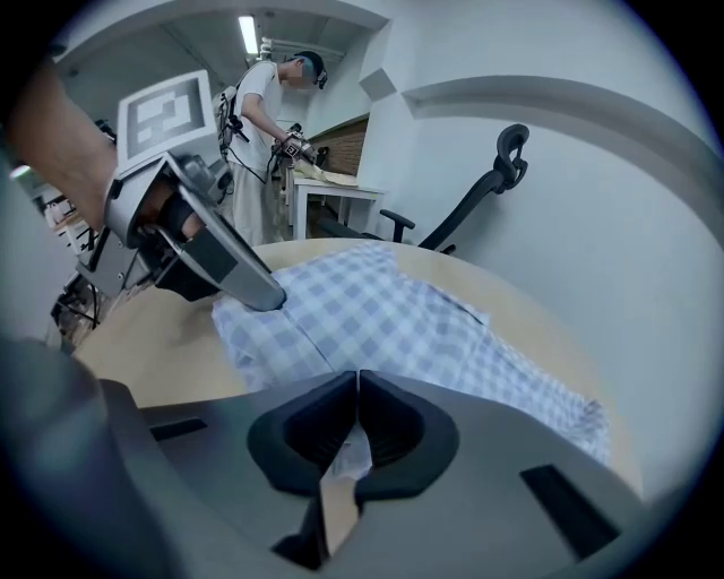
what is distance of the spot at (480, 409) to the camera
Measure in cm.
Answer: 5.2 cm.
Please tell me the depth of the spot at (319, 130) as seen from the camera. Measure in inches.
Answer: The depth is 102.4 in.
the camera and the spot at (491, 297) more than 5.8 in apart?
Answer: yes
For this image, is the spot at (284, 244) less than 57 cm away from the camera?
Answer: yes
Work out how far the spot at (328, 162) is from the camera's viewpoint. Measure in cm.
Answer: It's roughly 271.0 cm from the lens.
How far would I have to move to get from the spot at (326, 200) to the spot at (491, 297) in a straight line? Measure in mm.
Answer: Roughly 3374 mm.
